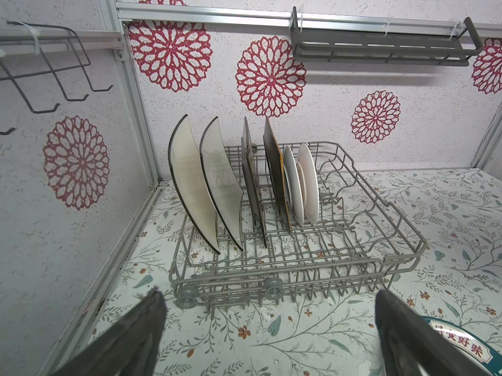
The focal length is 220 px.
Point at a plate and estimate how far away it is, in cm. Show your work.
Pixel: (305, 161)
Edge pixels: (303, 143), (314, 223)
Apparent span = sqrt((314 - 303)^2 + (223 - 143)^2) = 81 px
Physical span ≈ 16.8 cm
Depth = focal length * physical span / apparent span = 220 * 16.8 / 81 = 45.6 cm
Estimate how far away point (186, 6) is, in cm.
52.9
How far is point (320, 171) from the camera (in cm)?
77.1
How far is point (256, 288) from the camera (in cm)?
35.6
